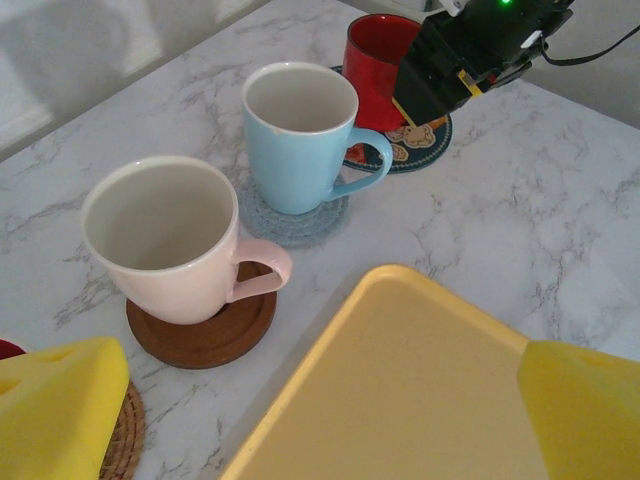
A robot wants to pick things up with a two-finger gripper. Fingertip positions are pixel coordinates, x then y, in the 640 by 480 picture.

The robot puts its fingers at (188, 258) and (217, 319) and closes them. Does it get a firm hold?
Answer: Yes

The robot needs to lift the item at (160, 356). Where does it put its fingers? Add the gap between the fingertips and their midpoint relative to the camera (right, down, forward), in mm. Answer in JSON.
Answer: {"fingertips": [[97, 286], [252, 233]], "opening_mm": 90, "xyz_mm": [-81, 12, 228]}

